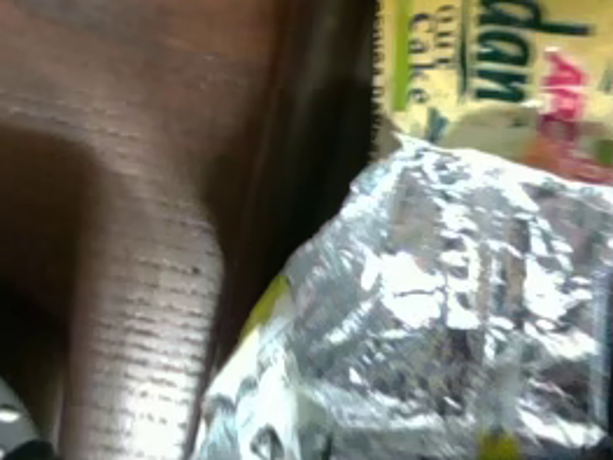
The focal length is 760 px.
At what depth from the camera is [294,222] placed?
0.491 feet

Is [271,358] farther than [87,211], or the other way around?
[87,211]

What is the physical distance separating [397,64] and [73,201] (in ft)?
0.222

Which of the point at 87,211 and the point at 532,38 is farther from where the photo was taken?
the point at 87,211

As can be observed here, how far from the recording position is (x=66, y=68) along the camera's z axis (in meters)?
0.141

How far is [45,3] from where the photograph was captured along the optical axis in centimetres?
13.8

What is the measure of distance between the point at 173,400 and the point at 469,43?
94 mm

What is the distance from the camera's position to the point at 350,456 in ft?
0.491

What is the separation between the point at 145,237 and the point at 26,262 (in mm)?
24

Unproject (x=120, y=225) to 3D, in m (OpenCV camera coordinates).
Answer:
(-0.037, -0.001, 0.150)

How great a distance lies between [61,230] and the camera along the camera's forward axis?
0.491ft

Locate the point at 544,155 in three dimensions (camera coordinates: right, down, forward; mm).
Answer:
(41, -13, 128)

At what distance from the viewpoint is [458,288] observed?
0.443 ft

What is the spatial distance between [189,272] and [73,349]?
2.9 cm

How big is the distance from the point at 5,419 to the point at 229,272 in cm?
5.6

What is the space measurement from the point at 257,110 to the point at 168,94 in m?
0.017

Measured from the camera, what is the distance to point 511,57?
12.4cm

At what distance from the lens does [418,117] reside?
0.133m

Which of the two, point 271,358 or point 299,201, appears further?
point 299,201

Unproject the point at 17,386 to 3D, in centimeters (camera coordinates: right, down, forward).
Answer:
(-5.6, 3.0, 14.9)

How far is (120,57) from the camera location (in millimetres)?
141
